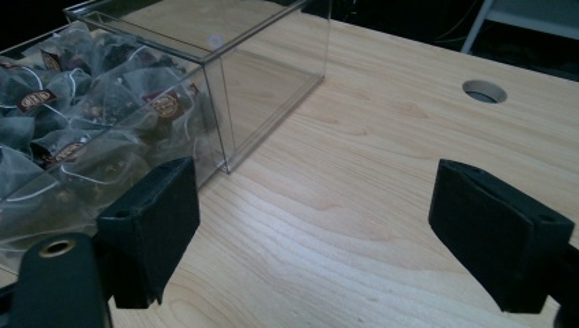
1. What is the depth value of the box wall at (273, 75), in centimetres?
It's roughly 26.6 cm from the lens.
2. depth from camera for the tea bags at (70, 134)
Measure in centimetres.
I'd estimate 17.7 cm.
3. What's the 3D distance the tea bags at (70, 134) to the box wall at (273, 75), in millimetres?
About 160 mm, straight-line.
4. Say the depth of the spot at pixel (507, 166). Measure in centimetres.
The spot at pixel (507, 166) sits about 27.6 cm away.
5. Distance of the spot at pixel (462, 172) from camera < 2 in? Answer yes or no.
No
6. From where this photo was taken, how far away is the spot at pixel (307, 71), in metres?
Maybe 0.320 m.
